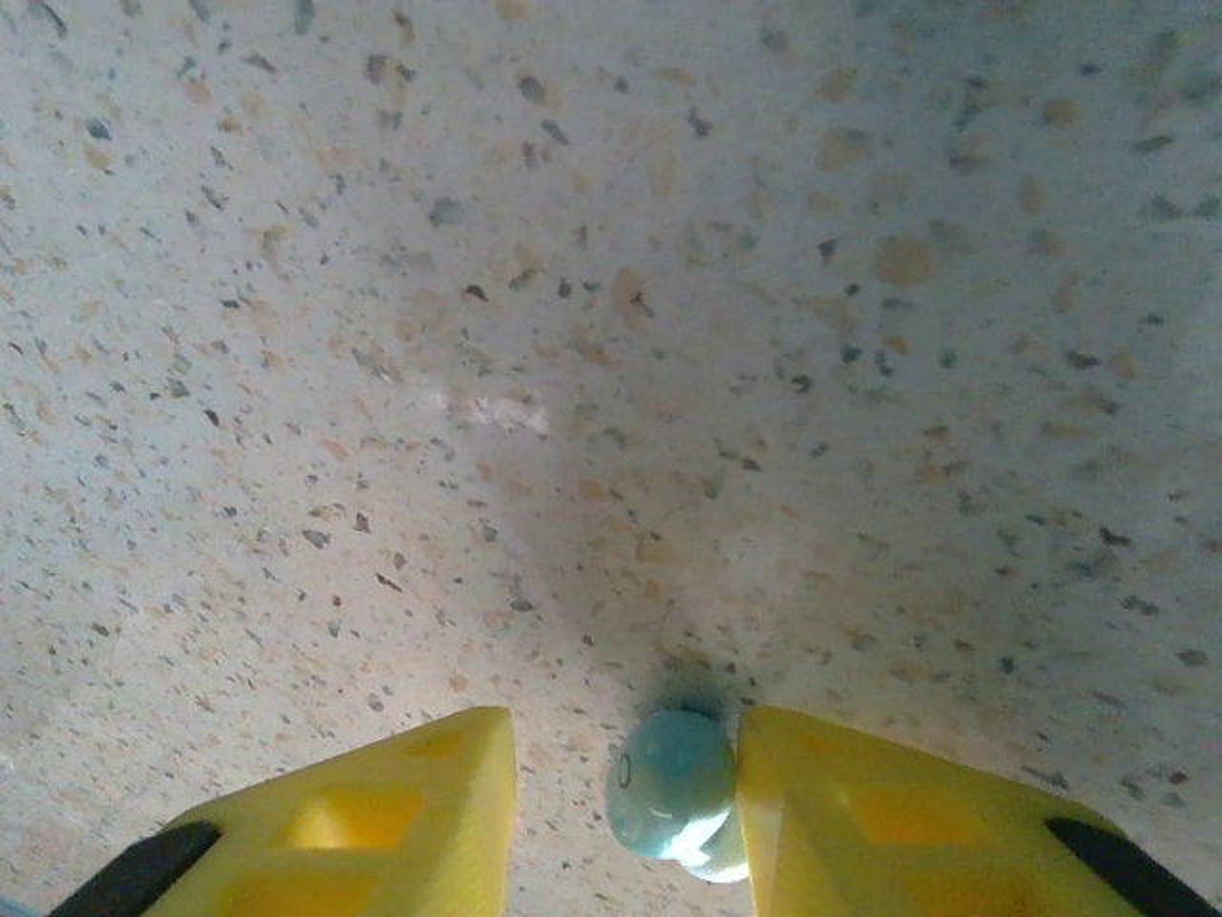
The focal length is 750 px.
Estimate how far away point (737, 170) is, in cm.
6.1
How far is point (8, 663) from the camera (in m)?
0.165
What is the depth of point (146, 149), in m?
0.080
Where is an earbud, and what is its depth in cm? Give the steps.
Location: (671, 784)
Endpoints: (662, 709), (680, 865)
Size in pixels = √((680 − 662)² + (865 − 709)²) = 157 px
Real size ≈ 2.0 cm
Distance = focal length × real size ÷ size in pixels = 750 × 2.0 ÷ 157 = 9.6 cm
